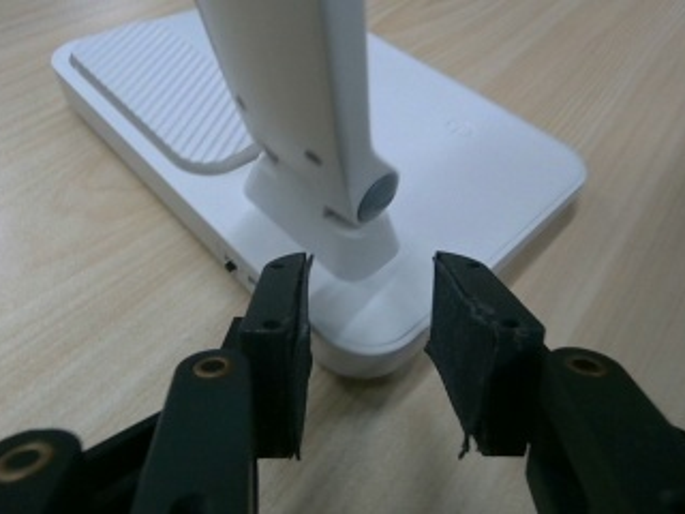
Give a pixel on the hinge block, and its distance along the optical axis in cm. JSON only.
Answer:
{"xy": [337, 230], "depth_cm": 11.7}

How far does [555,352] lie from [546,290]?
0.277 ft

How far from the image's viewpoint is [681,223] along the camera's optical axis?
17.3 cm

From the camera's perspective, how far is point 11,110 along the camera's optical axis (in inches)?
6.97

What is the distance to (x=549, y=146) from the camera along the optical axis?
172 millimetres

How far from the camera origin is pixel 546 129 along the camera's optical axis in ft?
0.663

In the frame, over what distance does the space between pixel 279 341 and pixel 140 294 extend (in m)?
0.079

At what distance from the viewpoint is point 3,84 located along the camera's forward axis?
0.186 metres

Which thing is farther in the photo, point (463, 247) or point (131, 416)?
point (463, 247)

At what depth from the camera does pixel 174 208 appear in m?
0.146

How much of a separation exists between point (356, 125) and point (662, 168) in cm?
17.0

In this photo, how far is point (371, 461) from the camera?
0.366ft

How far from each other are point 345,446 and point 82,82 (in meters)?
0.150

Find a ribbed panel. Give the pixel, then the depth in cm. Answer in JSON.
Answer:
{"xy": [168, 91], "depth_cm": 15.6}

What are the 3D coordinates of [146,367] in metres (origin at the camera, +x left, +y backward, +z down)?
(0.051, -0.120, 0.029)

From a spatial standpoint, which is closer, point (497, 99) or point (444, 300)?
point (444, 300)

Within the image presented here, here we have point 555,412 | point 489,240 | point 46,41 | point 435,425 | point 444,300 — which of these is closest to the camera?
point 555,412

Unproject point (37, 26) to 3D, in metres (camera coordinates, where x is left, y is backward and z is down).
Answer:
(0.144, -0.215, -0.109)

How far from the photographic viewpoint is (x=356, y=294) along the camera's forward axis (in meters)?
0.121
